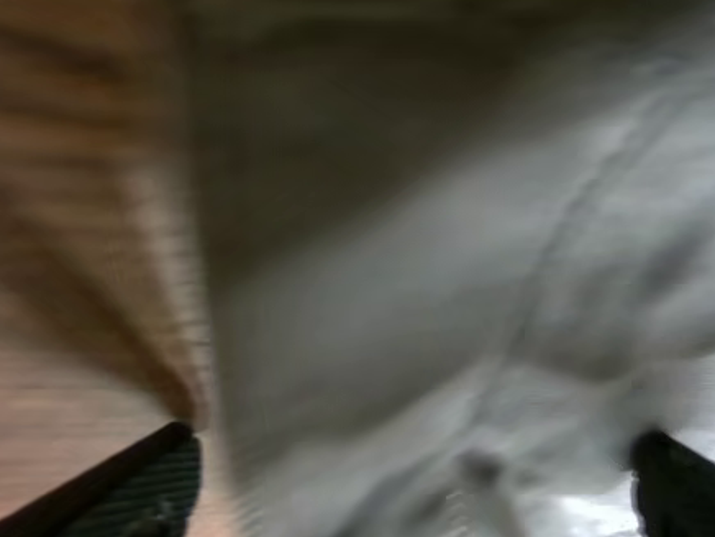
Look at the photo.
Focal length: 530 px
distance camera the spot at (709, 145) 80 mm
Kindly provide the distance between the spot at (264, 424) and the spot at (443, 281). 47 mm
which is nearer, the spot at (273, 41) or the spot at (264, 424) the spot at (273, 41)
